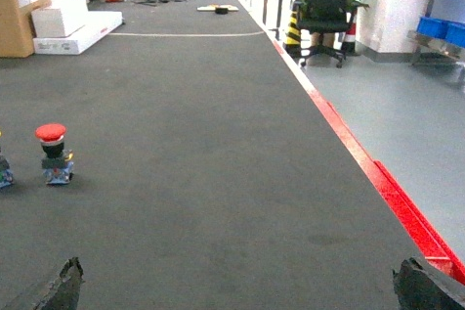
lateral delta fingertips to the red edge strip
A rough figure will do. right by 25cm
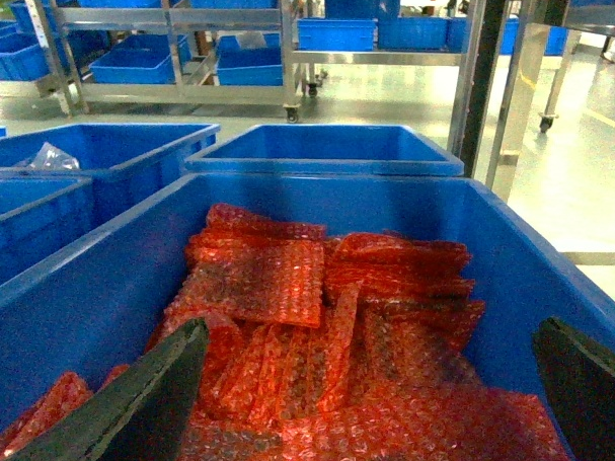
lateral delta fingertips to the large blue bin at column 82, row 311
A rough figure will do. left by 18cm
